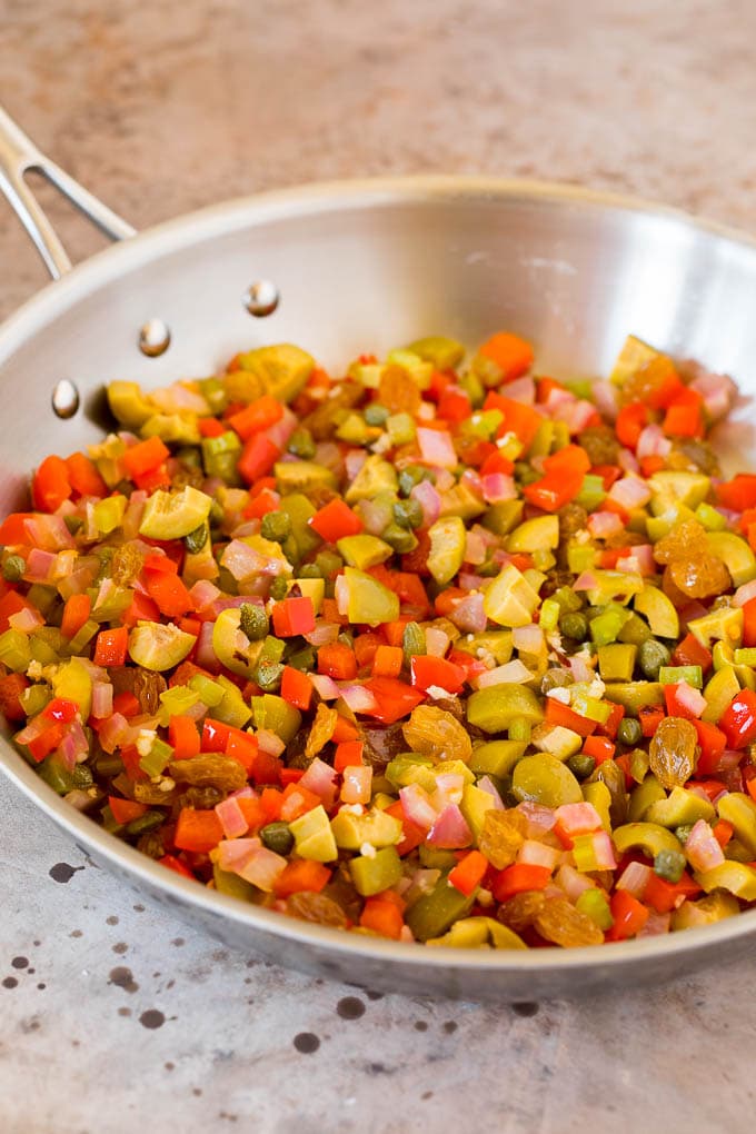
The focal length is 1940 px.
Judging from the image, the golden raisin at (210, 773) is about 1.7 cm long.
